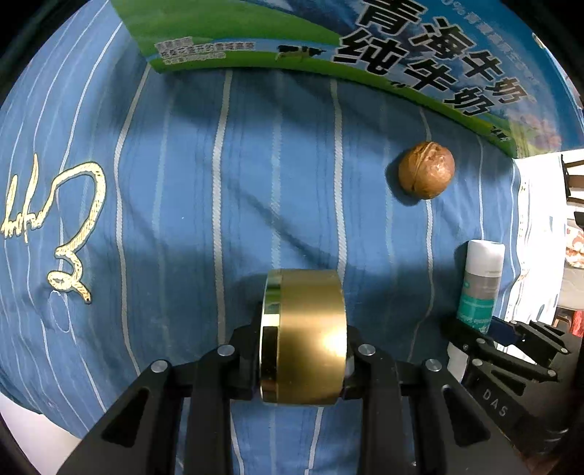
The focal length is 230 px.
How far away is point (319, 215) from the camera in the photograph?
111 mm

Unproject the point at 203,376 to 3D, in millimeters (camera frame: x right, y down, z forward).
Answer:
(-29, 41, 60)

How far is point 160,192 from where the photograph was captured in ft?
0.32

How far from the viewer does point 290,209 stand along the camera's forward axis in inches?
4.22

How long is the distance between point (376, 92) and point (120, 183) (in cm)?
16.1

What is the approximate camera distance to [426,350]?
137 mm

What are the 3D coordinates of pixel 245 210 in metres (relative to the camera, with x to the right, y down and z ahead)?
(-0.023, -0.018, 0.105)

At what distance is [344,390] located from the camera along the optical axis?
66 millimetres

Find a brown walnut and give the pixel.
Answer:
(426, 169)

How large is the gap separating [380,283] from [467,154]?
0.420 ft

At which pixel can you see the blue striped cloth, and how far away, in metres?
(182, 182), 0.098 metres

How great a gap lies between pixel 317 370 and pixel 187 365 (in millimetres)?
49

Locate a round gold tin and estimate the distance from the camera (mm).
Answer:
(302, 335), 72 mm

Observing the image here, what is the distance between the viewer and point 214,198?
10.3 cm

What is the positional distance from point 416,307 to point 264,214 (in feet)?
0.36

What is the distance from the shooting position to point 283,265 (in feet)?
0.37

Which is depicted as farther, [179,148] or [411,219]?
[411,219]

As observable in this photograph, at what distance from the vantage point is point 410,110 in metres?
0.11

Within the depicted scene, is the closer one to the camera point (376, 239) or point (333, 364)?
point (333, 364)
